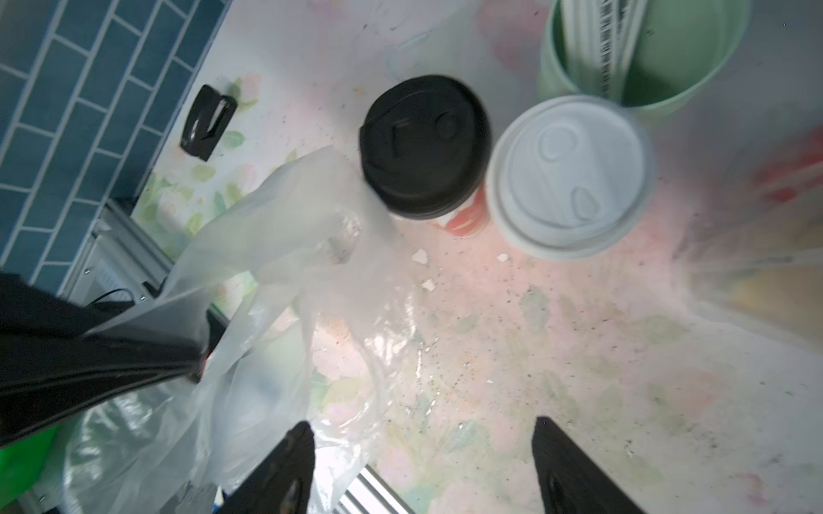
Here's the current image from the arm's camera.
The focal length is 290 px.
Prompt: For someone being photographed and looking back at this camera, is the white lid at pixel (570, 180) on their left or right?
Response: Left

Prompt: If the picture were rotated 90 degrees to the right, would the mint-green cup at pixel (692, 33) sit below or above the black lid at pixel (424, 131)?
Response: Below

Prompt: Drawing a vertical divider line midway between the mint-green cup at pixel (692, 33) and the black lid at pixel (424, 131), which side of it is the mint-green cup at pixel (692, 33) on, left or right?
Response: Right

Prompt: Scanning upward from the bottom edge of the image, which of the mint-green cup at pixel (692, 33) or the black lid at pixel (424, 131) do you hit first?
Response: The black lid

